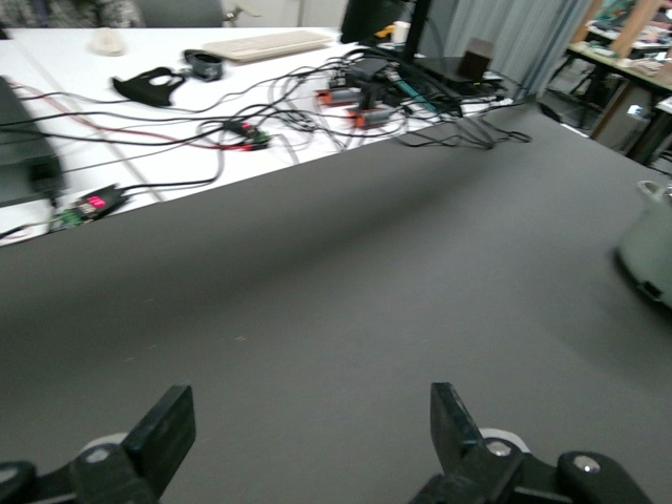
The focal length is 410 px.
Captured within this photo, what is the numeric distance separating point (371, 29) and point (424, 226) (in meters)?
0.539

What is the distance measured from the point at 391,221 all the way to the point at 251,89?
0.497 metres

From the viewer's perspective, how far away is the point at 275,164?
2.322 feet

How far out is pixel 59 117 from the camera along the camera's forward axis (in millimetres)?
667

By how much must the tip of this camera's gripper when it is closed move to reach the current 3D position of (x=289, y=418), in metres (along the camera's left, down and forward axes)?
(0.037, 0.090, 0.216)

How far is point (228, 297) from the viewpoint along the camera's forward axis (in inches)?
18.47

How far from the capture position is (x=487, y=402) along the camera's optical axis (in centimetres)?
44.1

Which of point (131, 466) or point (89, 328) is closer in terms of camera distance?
point (131, 466)

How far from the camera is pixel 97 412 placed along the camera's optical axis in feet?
1.139

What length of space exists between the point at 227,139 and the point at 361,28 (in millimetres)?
396

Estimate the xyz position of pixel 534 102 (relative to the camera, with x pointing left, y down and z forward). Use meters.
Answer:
(-0.621, -0.489, 1.282)

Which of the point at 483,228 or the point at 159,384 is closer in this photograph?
the point at 159,384

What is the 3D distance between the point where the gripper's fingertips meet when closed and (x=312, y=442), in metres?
0.232

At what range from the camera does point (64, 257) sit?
45.8cm

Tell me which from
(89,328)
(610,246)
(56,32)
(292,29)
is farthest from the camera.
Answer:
(292,29)

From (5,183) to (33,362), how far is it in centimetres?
25.2

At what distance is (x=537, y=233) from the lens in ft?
2.358

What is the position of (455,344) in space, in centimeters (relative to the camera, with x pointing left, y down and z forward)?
(-14.0, 10.7, 49.1)

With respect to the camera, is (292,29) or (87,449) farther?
(292,29)

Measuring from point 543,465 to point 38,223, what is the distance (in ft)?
1.850

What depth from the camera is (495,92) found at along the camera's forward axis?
121.3 centimetres

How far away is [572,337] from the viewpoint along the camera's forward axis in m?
0.544

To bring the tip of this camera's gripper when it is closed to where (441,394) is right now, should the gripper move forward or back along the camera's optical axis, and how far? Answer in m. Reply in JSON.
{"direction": "back", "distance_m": 0.027}

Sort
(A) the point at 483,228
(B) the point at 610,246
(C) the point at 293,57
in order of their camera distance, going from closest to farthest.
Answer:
1. (A) the point at 483,228
2. (B) the point at 610,246
3. (C) the point at 293,57

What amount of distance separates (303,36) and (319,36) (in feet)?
0.195

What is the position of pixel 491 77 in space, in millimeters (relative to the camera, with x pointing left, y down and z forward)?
(-471, -554, 1250)

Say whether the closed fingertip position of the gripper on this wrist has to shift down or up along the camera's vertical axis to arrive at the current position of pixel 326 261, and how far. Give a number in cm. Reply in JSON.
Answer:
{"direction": "up", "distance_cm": 5.5}
